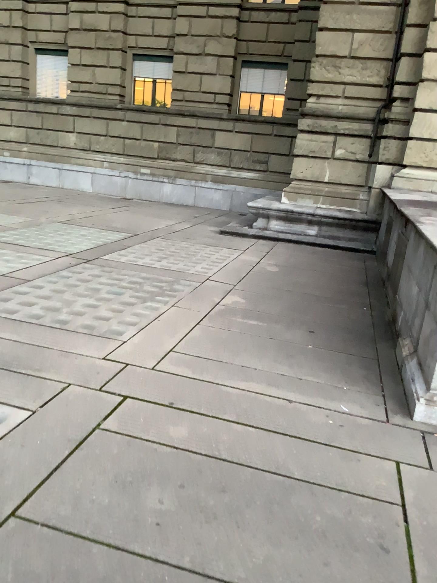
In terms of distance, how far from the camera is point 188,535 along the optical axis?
2.08 metres

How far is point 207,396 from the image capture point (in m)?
3.29

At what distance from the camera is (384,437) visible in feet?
9.88

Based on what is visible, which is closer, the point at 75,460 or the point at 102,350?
the point at 75,460

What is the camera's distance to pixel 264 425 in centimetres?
300

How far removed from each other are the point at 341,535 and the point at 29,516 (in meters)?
1.37

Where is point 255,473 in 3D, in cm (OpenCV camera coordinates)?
(20, 99, 254)

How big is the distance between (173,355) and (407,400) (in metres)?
1.80

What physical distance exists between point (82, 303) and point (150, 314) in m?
0.72

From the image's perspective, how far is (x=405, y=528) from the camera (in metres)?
2.24

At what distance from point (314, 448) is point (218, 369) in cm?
111

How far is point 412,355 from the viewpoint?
4.13 metres

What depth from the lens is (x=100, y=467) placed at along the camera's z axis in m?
2.44

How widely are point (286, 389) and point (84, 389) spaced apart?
1.42 metres

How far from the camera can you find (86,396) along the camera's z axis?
10.2 ft

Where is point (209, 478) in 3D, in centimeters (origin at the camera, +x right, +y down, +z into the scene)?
(-4, 98, 246)

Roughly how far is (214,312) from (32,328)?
177 centimetres

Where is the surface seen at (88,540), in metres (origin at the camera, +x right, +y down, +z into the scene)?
(-0.53, 1.05, 1.99)

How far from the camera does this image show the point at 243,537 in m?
2.10
